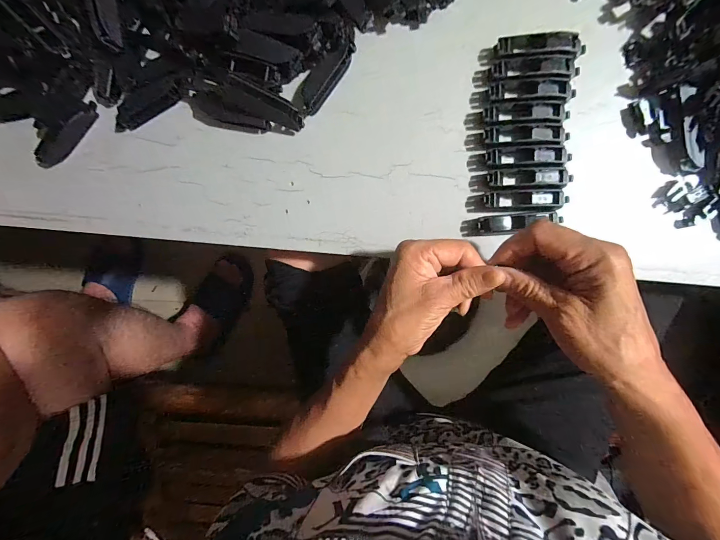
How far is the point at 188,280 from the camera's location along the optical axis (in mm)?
905

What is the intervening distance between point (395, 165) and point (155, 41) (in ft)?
0.805

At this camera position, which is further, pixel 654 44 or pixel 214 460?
pixel 214 460

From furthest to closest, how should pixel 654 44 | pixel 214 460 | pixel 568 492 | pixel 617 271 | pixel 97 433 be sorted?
pixel 214 460 > pixel 97 433 > pixel 654 44 > pixel 568 492 > pixel 617 271

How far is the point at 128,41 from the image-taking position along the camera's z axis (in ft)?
0.939

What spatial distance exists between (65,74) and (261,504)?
421 mm

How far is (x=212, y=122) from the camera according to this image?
0.308m

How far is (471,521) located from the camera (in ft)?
0.686

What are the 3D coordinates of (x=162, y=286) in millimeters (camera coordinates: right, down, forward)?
(-562, 45, 923)

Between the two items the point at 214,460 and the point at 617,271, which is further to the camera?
the point at 214,460

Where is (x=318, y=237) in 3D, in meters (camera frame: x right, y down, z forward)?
(-0.039, -0.032, 0.311)

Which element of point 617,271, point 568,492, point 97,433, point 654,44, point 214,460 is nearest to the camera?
point 617,271

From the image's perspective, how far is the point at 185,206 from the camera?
319mm

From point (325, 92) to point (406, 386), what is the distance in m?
0.374

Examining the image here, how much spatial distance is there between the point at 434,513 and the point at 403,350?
10.5 cm

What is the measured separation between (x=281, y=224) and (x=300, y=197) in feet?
0.105

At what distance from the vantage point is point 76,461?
451 millimetres

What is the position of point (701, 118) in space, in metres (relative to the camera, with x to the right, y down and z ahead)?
(0.273, -0.121, 0.258)

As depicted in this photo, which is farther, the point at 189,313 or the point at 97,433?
the point at 189,313

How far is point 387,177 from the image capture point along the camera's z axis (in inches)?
11.91

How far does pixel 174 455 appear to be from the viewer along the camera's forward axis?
0.710 metres

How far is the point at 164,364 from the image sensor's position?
634 millimetres

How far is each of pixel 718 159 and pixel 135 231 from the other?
522mm
